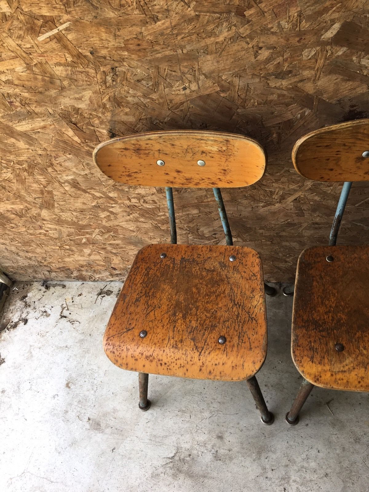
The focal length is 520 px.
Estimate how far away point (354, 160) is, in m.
1.01
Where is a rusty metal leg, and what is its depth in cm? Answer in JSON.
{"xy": [259, 401], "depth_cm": 119.4}
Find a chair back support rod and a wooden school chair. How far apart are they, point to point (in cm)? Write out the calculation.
Chair back support rod: pixel (339, 212), depth ~ 112.0 cm
Wooden school chair: pixel (188, 278), depth ~ 114.5 cm
Offset in the image plane ~ 35.7 cm
Depth offset = 114.5 - 112.0 = 2.5 cm
Total distance = sqrt(offset in the image plane**2 + depth offset**2) = sqrt(35.7**2 + 2.5**2) = 35.8 cm
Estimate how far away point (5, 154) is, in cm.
124.2
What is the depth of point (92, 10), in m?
0.96
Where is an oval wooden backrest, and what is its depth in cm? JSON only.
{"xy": [182, 159], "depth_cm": 107.0}
